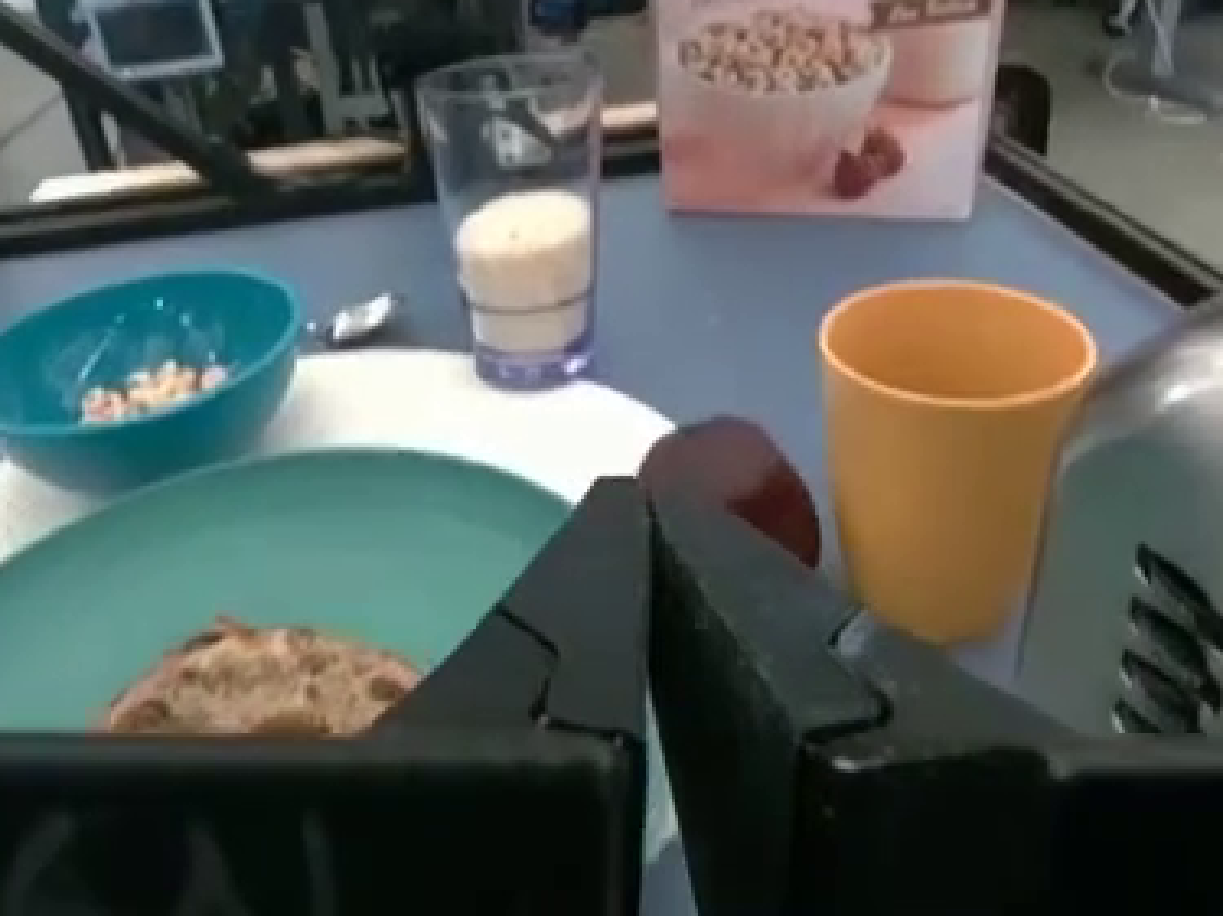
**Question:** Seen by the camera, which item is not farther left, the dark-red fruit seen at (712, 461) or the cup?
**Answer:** The dark-red fruit

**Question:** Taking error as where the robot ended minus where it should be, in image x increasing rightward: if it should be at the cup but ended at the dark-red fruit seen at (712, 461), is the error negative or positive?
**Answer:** Positive

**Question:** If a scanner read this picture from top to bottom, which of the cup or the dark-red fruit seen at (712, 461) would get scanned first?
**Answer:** The cup

